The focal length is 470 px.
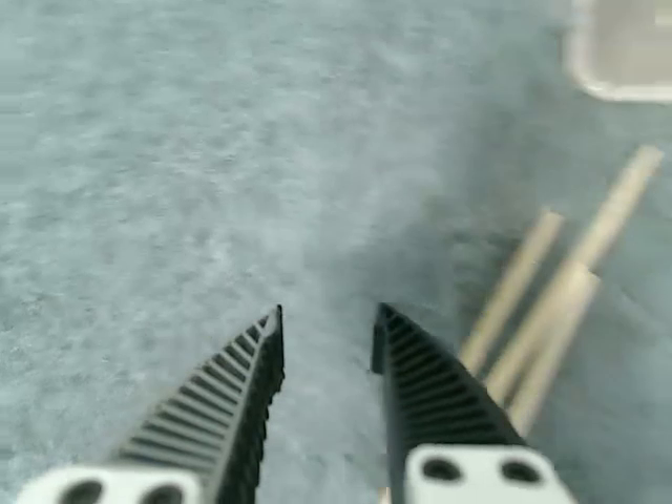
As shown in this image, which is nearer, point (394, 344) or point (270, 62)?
point (394, 344)

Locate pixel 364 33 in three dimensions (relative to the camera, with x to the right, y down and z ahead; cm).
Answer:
(1.2, -9.2, 19.6)

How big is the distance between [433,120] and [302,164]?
5.4 cm

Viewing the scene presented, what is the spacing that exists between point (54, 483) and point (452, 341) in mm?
135

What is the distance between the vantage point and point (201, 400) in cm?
9.2

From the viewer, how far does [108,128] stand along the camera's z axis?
0.677 feet

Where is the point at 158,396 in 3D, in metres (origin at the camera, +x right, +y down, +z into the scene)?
(-0.069, 0.054, 0.186)

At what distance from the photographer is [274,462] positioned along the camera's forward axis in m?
0.177

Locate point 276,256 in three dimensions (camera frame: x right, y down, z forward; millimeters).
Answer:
(-23, 0, 187)

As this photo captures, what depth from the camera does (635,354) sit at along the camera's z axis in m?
0.165

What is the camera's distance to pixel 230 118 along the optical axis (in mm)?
199

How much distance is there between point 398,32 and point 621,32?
83 millimetres

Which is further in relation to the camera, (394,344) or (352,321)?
(352,321)

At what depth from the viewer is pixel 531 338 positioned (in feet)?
0.551

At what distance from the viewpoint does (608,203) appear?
0.563 ft

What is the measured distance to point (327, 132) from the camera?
192mm

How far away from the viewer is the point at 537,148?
178 millimetres

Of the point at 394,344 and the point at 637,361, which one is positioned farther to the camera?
the point at 637,361

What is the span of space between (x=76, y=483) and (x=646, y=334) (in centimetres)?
17.5

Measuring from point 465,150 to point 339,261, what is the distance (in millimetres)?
64

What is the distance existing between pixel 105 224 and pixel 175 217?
1.22 inches
